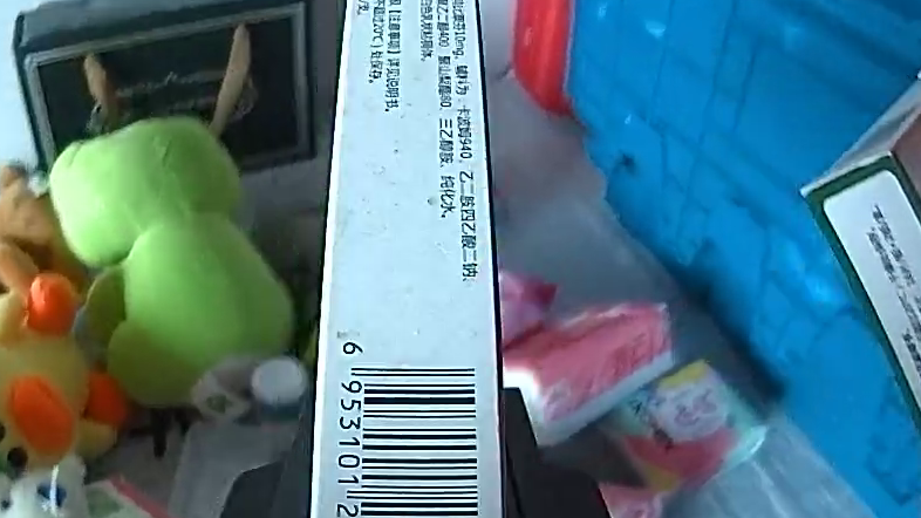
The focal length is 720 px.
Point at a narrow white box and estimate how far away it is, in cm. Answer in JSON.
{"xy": [414, 265], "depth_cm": 9.6}
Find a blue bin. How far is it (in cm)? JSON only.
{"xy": [771, 124], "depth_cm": 39.1}
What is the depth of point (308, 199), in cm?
55.9
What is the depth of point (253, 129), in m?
0.692
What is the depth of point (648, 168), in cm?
52.4
